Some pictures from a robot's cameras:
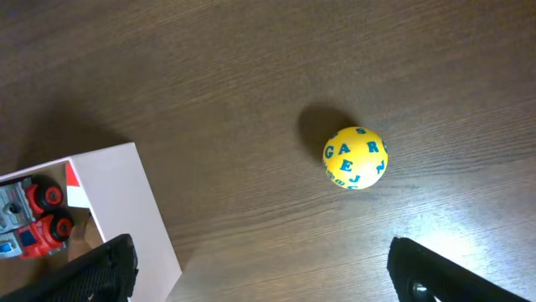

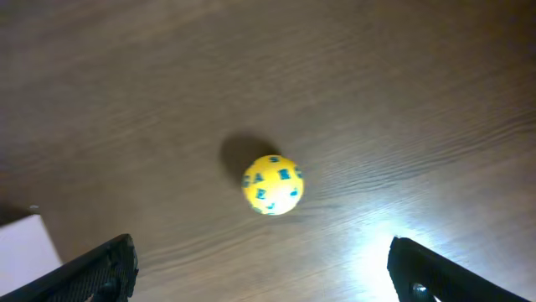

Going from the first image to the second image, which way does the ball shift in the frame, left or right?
Left.
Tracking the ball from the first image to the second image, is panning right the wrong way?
Yes.
